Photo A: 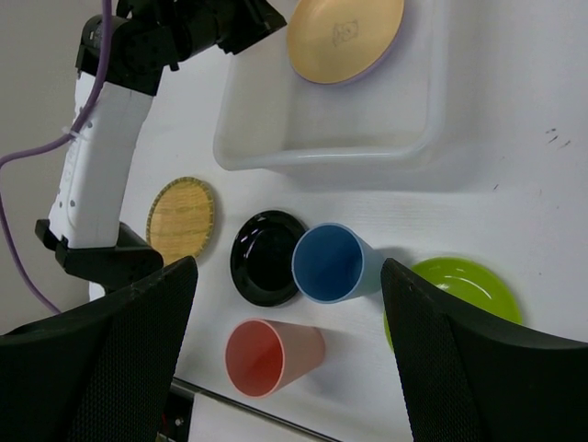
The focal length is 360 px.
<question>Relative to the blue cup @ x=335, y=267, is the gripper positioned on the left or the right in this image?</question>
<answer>Left.</answer>
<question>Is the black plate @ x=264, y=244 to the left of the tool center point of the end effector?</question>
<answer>Yes.</answer>
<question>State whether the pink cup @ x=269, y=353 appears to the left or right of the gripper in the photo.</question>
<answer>Left.</answer>
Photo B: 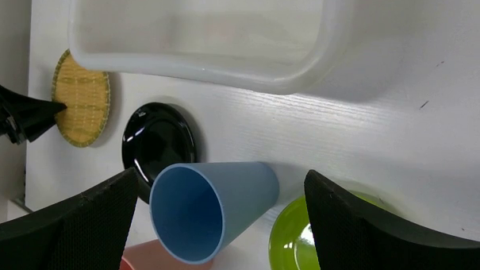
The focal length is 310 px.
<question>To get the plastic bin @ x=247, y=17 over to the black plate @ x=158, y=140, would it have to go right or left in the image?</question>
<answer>Left.</answer>
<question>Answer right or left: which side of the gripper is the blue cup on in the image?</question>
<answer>Left.</answer>
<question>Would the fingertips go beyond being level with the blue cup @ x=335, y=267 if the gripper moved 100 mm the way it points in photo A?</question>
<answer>No.</answer>
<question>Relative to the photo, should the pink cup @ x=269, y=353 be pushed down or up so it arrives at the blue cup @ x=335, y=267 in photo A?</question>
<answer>Up.</answer>
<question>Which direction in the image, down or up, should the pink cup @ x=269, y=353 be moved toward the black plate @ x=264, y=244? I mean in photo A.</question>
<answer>Up.</answer>
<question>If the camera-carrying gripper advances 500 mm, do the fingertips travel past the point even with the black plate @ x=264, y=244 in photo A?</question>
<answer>Yes.</answer>
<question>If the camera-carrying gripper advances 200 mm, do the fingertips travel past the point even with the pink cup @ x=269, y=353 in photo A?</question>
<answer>Yes.</answer>
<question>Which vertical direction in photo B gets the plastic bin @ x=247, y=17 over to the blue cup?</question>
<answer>Down.</answer>
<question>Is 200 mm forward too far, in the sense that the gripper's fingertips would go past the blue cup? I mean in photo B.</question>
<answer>Yes.</answer>
